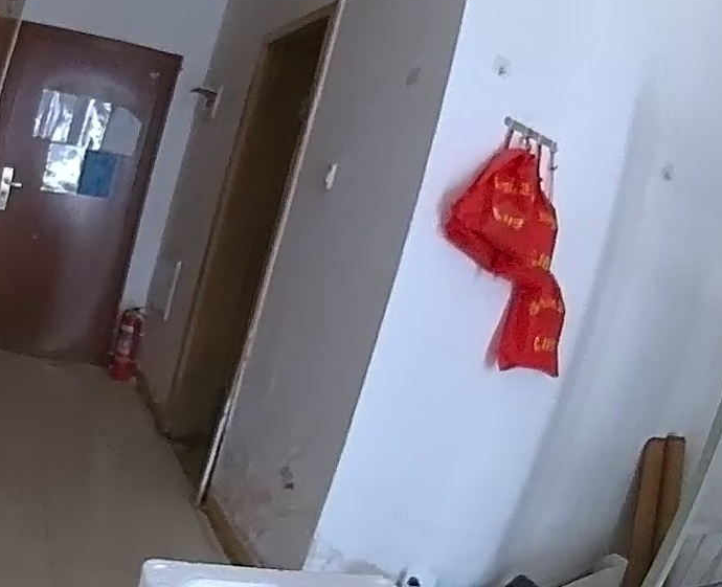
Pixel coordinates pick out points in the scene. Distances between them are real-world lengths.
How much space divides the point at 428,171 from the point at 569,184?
0.51 metres

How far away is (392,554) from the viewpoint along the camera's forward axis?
1.82 meters

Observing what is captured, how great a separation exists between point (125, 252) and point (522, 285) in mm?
2798

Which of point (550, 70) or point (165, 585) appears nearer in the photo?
point (165, 585)

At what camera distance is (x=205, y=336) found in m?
2.96

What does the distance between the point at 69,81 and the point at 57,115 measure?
0.752 feet

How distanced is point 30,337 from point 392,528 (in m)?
2.82

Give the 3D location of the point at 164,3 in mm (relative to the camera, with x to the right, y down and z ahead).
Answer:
(-1121, -1873, 3645)

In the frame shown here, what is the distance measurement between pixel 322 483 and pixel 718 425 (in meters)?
1.08

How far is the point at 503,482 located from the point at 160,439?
176.9 centimetres

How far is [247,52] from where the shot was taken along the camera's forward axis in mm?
3192

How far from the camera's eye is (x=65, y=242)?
3.62 metres

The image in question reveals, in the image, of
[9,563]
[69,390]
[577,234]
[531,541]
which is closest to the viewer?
[9,563]

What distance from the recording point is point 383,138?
1848 millimetres

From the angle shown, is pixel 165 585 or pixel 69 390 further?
pixel 69 390

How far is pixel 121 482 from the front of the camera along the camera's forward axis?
7.805 ft

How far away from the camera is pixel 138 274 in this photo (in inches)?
152.65

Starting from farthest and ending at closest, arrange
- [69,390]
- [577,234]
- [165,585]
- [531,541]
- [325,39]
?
[69,390] → [325,39] → [531,541] → [577,234] → [165,585]

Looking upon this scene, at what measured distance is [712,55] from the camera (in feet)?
7.00

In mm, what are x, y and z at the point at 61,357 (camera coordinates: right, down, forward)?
(-1866, 366, 3708)

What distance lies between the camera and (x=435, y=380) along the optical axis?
1757 mm

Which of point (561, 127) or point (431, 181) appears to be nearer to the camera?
point (431, 181)

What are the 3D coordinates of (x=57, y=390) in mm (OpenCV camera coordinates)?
(-1634, 498, 3174)
